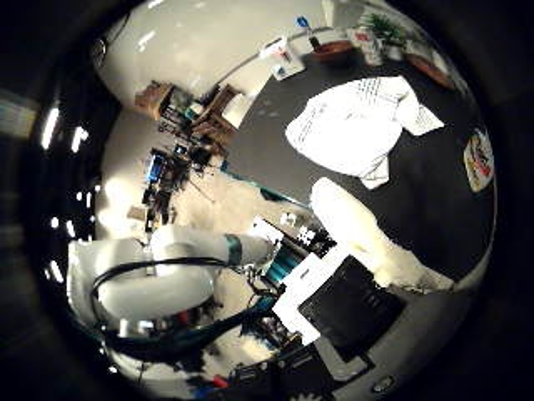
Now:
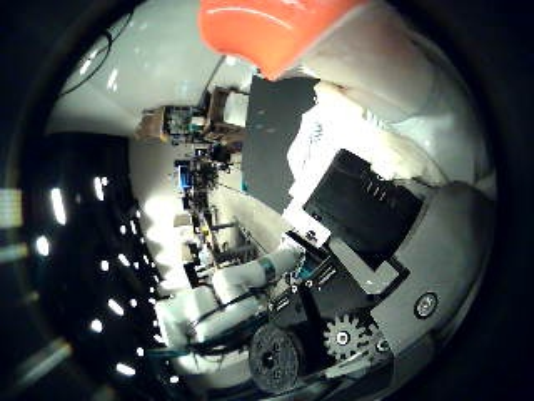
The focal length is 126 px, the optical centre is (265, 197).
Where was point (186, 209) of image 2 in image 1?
[144, 203]
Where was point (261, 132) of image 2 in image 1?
[261, 119]
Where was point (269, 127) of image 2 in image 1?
[272, 111]
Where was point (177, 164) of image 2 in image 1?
[154, 152]
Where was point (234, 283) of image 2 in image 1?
[185, 242]
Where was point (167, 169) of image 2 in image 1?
[142, 154]
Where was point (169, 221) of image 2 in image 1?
[124, 209]
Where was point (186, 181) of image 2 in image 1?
[155, 172]
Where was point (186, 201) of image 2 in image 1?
[147, 195]
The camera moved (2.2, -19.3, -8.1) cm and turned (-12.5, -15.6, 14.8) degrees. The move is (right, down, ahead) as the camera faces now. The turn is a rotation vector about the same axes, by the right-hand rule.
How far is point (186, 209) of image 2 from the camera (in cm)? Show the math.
Same point in image 1: (144, 203)
Lens distortion: too large to triangulate
Estimated depth: about 510.8 cm
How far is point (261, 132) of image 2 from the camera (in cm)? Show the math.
Same point in image 1: (261, 119)
Lens distortion: too large to triangulate
Estimated depth: about 50.1 cm
